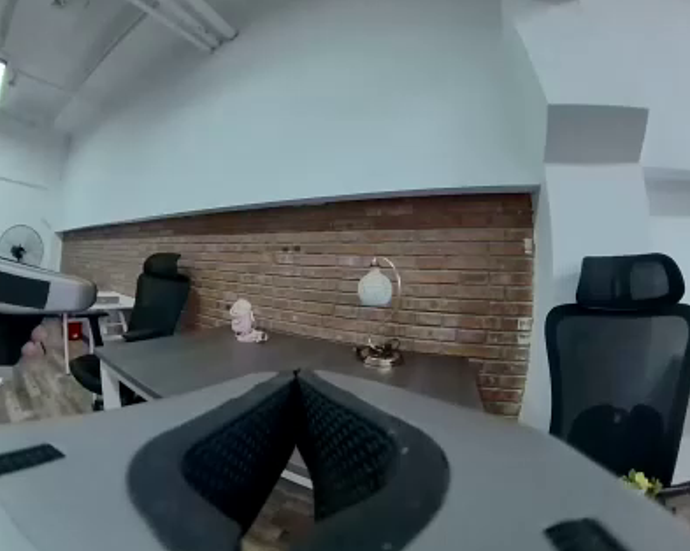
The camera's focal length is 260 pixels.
checking depth order, point x=508, y=134 or point x=257, y=83 nearer the camera?
(A) point x=508, y=134
(B) point x=257, y=83
A
Please give distance of point x=313, y=88 from point x=385, y=343.
(A) 126 cm
(B) 266 cm
(C) 183 cm
(D) 386 cm
A
Where along the depth axis is point x=353, y=467, counting from the camera?
(A) 4 cm
(B) 8 cm
(C) 15 cm
B
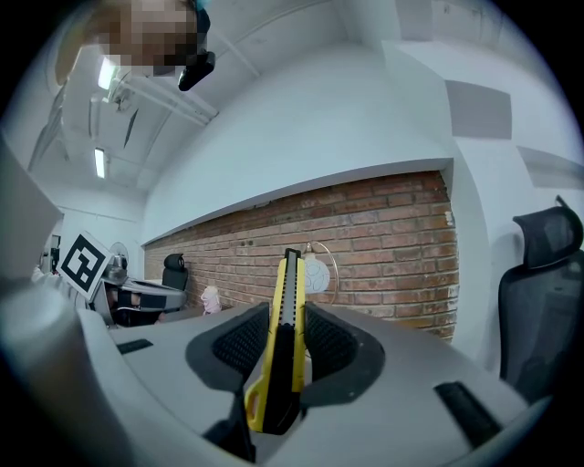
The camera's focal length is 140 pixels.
checking depth order, point x=202, y=283 or point x=363, y=181 nearer the camera?
(A) point x=202, y=283
(B) point x=363, y=181
B
Please give distance of point x=296, y=336 from point x=381, y=315.
(A) 27 cm
(B) 59 cm
B
Where along the depth axis is point x=196, y=144, counting from the camera?
(A) 241 cm
(B) 130 cm
B
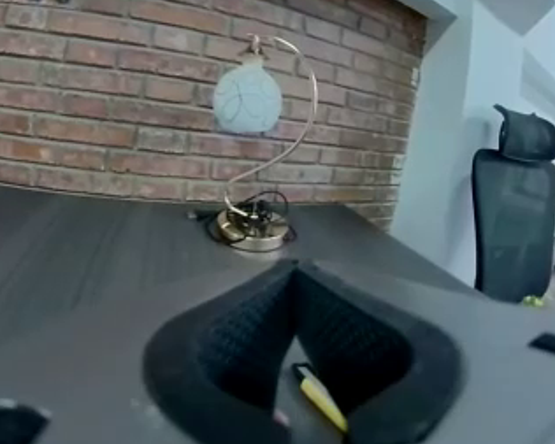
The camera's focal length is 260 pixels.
Please give distance of point x=424, y=72 from point x=497, y=11.
(A) 349 cm
(B) 35 cm
(C) 163 cm
(D) 76 cm
B
Where along the depth axis is point x=424, y=72, counting from the camera?
(A) 72 cm
(B) 116 cm
A
